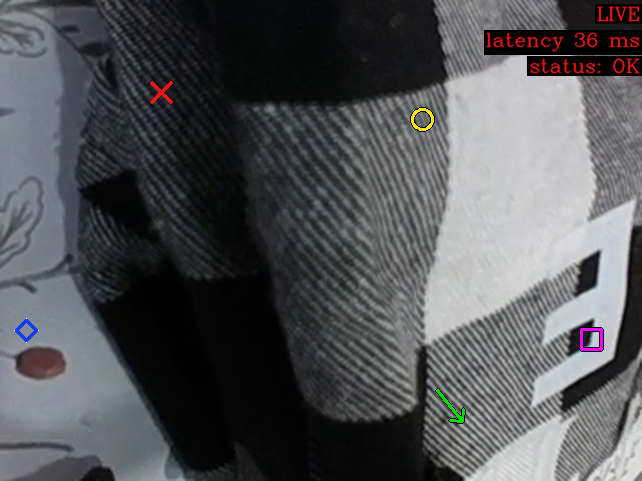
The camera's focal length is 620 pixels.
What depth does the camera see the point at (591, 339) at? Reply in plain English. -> 11.4 centimeters from the camera.
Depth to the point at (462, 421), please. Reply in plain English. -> Roughly 9.4 centimeters.
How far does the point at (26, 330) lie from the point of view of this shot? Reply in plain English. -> Its depth is about 8.5 centimeters.
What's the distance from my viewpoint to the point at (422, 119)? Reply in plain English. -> About 6.4 centimeters from the camera.
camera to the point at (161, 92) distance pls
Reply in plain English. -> Depth: 6.8 centimeters.
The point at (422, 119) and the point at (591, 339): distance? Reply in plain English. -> They're about 7.4 centimeters apart.
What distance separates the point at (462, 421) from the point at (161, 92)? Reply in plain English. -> Approximately 6.6 centimeters.
